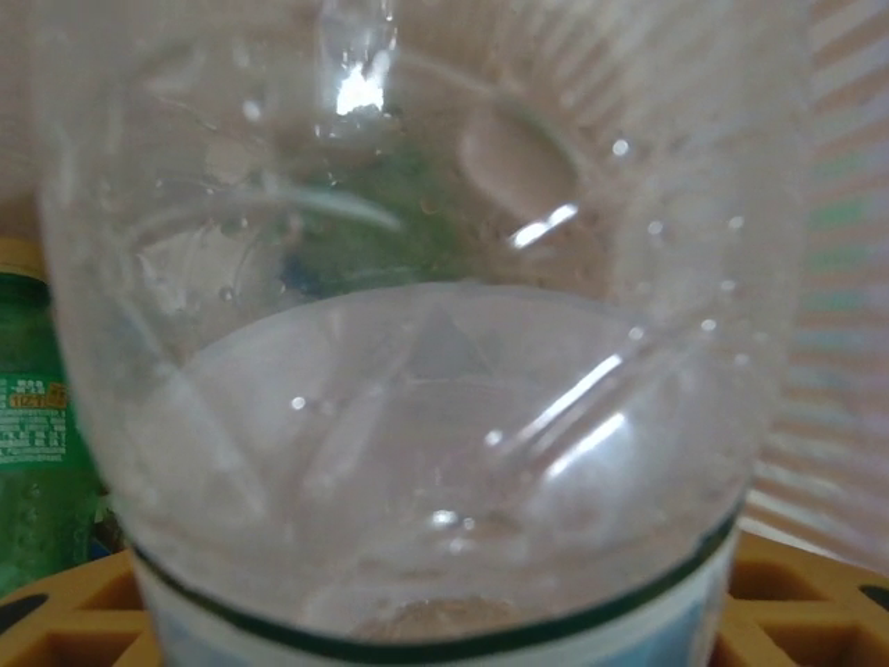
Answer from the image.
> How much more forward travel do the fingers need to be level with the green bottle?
Around 64 millimetres
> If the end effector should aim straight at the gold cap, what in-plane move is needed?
Left 157 millimetres, up 6 millimetres
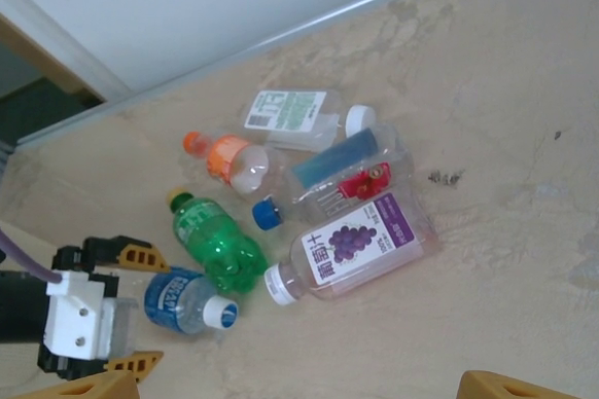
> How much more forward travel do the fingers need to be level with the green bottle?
Around 275 millimetres
